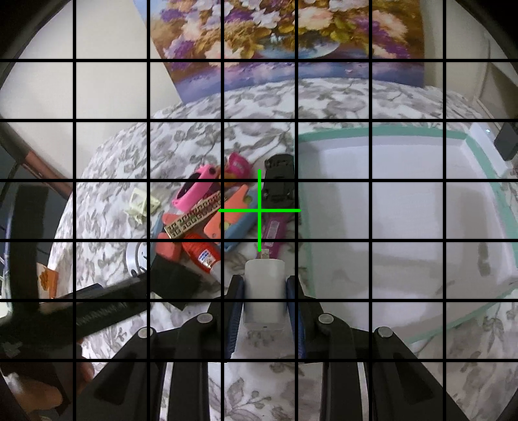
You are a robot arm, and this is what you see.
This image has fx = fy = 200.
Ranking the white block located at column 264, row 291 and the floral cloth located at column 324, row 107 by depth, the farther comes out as the floral cloth.
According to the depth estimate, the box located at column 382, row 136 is 20.3 centimetres from the camera.
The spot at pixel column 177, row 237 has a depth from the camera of 20.7 centimetres.
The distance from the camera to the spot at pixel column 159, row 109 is 45.6 centimetres.
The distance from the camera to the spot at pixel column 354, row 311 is 15.5 centimetres.
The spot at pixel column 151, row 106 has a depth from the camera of 44.4 centimetres.
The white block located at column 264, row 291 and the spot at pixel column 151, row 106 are 62.0 centimetres apart.
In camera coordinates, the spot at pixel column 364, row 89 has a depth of 27.6 centimetres.
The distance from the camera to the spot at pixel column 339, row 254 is 17.9 centimetres.
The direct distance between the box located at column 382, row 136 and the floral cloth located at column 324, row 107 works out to 11.9 centimetres.
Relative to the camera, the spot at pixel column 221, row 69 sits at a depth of 33.5 centimetres.
